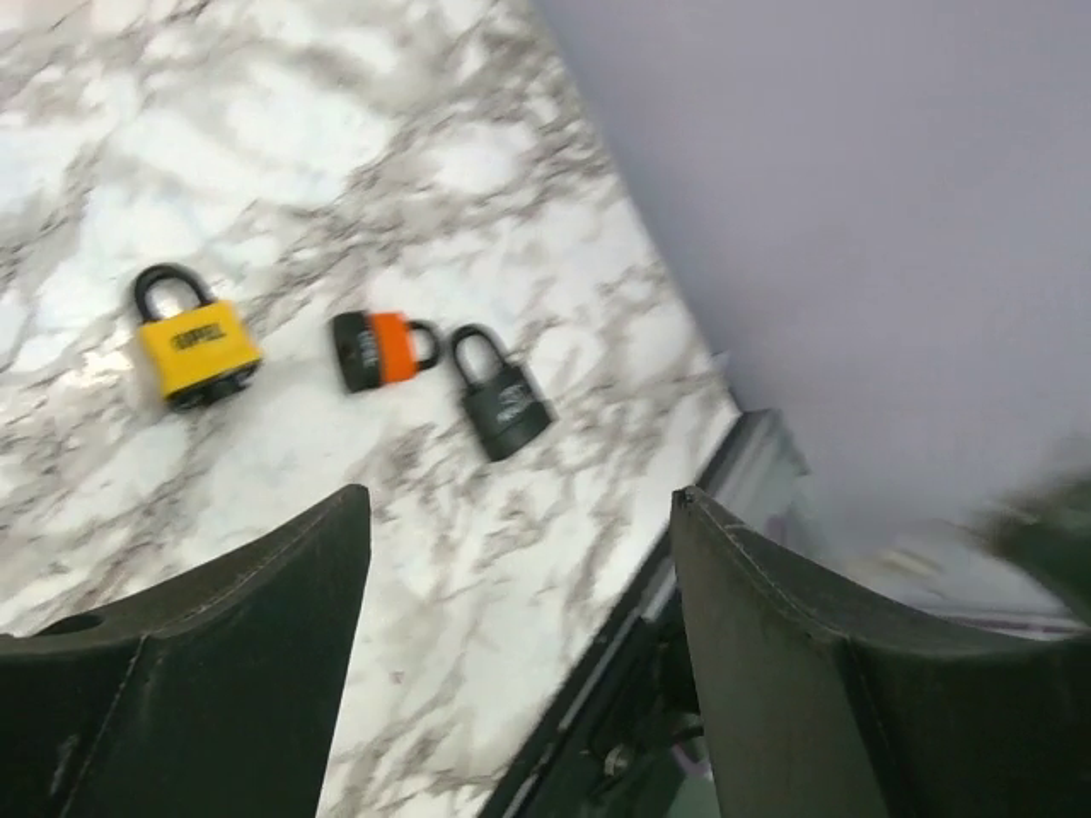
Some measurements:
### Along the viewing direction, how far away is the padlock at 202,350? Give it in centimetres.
32 cm

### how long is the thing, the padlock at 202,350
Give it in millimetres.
71 mm

